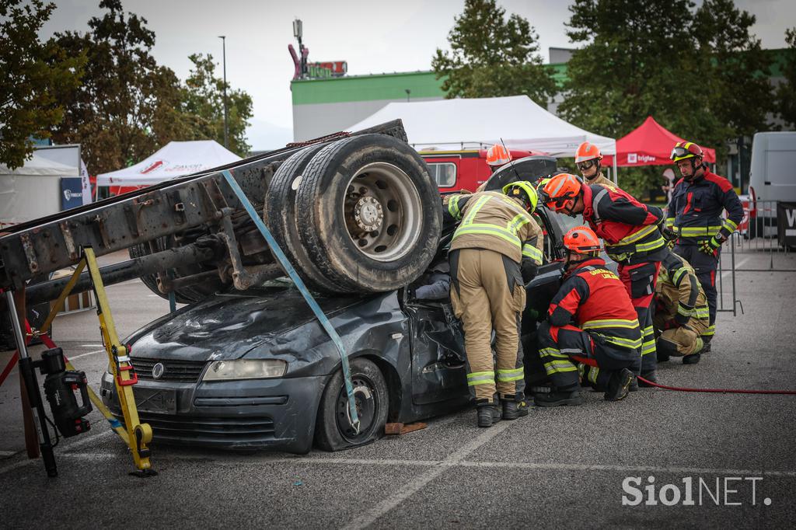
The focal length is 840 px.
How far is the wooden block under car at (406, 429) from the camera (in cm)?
547.3
